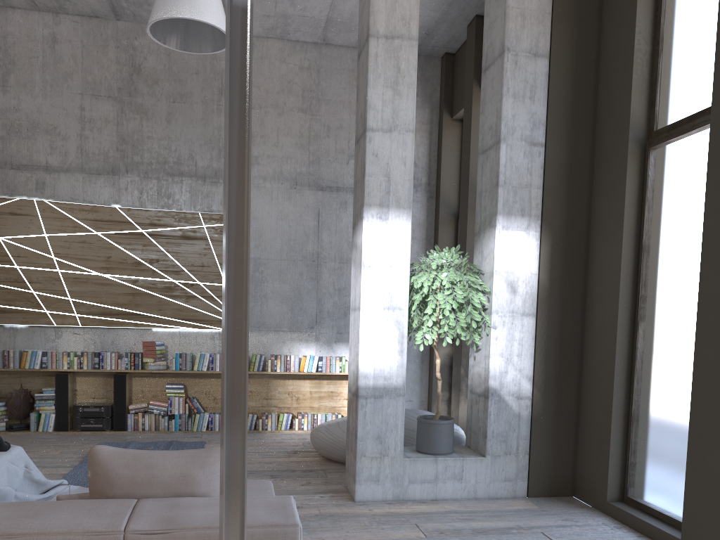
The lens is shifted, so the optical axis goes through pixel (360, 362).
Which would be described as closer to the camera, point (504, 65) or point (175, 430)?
point (504, 65)

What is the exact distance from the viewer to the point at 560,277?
5355mm

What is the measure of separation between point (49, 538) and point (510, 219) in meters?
4.30

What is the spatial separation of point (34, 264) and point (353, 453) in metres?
4.84

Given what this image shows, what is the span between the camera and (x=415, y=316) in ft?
17.1

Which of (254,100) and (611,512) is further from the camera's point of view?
(254,100)

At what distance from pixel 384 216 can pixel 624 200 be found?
1.90 meters

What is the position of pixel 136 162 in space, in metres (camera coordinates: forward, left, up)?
(7.81, 2.83, 2.54)

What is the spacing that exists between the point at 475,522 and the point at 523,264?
2195 millimetres

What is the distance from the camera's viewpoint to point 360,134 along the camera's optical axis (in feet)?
17.0

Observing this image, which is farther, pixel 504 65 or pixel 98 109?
pixel 98 109

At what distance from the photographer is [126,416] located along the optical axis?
778 cm

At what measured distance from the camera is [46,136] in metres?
7.60

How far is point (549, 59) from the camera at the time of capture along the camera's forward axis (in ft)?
17.1

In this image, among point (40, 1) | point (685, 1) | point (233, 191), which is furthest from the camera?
point (40, 1)

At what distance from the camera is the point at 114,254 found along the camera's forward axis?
7.76 m

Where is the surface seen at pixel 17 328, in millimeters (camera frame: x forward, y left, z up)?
(7704, 4274, 427)

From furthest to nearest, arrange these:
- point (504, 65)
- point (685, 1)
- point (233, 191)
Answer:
point (504, 65) > point (685, 1) > point (233, 191)

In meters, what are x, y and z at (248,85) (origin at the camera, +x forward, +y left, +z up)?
(1.54, 0.28, 0.69)

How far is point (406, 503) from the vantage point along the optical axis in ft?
17.0

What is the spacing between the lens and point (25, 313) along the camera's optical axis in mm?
7584

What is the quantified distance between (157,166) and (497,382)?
17.3ft

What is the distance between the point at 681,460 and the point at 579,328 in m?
1.44
